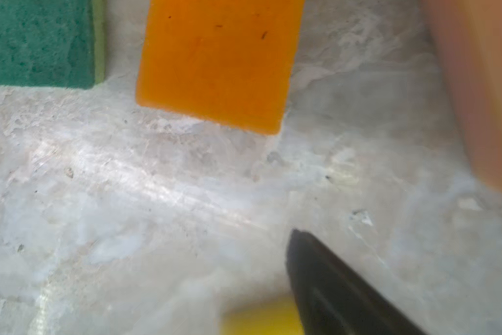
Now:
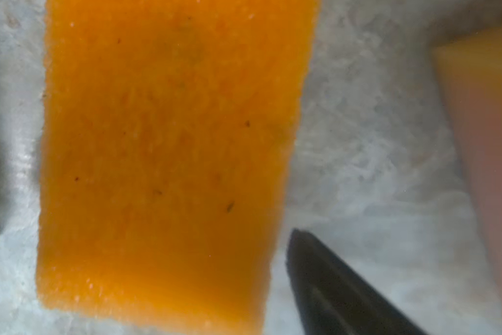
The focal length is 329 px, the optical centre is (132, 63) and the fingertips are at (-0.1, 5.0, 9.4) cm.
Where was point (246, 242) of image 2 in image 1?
[273, 59]
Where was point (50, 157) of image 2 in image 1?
[154, 3]
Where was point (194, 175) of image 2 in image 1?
[242, 14]
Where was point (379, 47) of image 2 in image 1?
out of view
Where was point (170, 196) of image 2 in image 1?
[226, 28]
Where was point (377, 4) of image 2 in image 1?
out of view
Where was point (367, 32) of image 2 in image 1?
out of view
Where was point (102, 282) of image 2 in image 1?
[178, 88]
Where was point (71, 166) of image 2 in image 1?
[166, 9]
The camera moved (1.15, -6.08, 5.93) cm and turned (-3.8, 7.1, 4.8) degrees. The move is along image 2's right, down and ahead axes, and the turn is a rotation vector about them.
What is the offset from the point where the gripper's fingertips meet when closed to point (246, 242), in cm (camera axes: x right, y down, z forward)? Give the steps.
Match in image 1: (273, 59)
Lens distortion: small
Without the rotation = (273, 59) rotated by (3.8, -7.1, -4.8) degrees = (226, 28)
Shift in y = 28 - 242 = -214 px
Pixels from centre = 28 - 63 = -35 px
Depth = (focal length * move down - pixels from centre * move ahead) / shift = (329 * (-6.08) - (-35) * 5.93) / (-214) = (-2000.32 - (-207.55)) / (-214) = -1792.77 / (-214) = 8.4 cm
Right of the camera ≈ 2.9 cm
Down from the camera ≈ 4.3 cm
From the fingertips = (right, down, depth) - fingertips = (2.9, 4.3, 8.4) - (-0.1, 5.0, 9.4) = (3.0, -0.7, -1.0) cm
Between the fingers? maybe
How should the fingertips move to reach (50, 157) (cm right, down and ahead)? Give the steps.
Match in image 1: (154, 3)
Lens distortion: small
Without the rotation = (154, 3) rotated by (3.8, -7.1, -4.8) degrees = (107, -20)
Shift in y = -20 - 157 = -177 px
Pixels from centre = -20 - 63 = -83 px
Depth = (focal length * move down - pixels from centre * move ahead) / shift = (329 * (-6.08) - (-83) * 5.93) / (-177) = (-2000.32 - (-492.19)) / (-177) = -1508.13 / (-177) = 8.5 cm
Right of the camera = (x - centre x) * depth / focal length = (50 - 132) * 8.5 / 329 = -2.1 cm
Down from the camera = (y - centre y) * depth / focal length = (157 - 63) * 8.5 / 329 = 2.4 cm
From the fingertips = (right, down, depth) - fingertips = (-2.1, 2.4, 8.5) - (-0.1, 5.0, 9.4) = (-2.0, -2.6, -0.9) cm
Between the fingers? no
